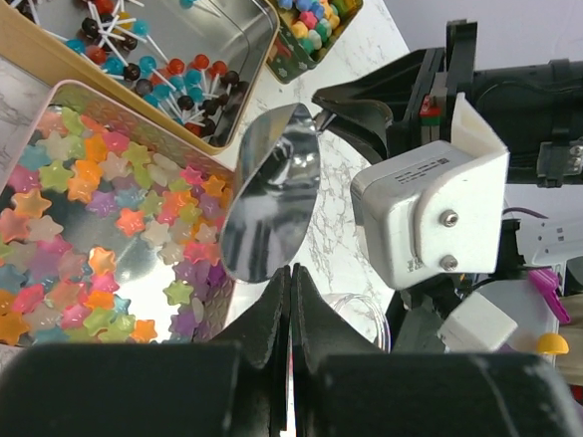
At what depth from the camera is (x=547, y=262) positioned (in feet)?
1.635

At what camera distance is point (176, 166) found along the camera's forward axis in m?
0.338

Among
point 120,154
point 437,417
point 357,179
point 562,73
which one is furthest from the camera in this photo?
point 120,154

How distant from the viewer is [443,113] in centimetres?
16.1

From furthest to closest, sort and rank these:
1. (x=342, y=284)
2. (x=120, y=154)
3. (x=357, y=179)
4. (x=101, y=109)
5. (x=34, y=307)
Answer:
(x=342, y=284) → (x=120, y=154) → (x=101, y=109) → (x=34, y=307) → (x=357, y=179)

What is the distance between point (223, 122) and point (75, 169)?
13.6 centimetres

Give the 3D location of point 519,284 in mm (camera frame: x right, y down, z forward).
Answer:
(526, 152, 887)

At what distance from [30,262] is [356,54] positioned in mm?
501

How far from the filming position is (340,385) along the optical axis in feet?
0.104

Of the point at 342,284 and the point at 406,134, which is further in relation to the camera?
the point at 342,284

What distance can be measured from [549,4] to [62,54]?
69.8cm

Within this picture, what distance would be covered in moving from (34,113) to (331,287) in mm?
337

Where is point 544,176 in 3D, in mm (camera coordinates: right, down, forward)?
(117, -19, 178)

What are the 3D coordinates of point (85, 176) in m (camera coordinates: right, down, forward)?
(-0.154, -0.031, 0.292)

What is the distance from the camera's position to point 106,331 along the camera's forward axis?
0.925 ft

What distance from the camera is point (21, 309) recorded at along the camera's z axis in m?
0.251

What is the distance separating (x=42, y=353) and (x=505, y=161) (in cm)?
12.7

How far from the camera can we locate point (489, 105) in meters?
0.176

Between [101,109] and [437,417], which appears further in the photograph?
[101,109]

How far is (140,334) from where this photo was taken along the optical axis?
0.299 meters

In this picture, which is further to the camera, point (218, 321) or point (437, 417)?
point (218, 321)

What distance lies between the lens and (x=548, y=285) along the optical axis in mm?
951

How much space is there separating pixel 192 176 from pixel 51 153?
0.109 m
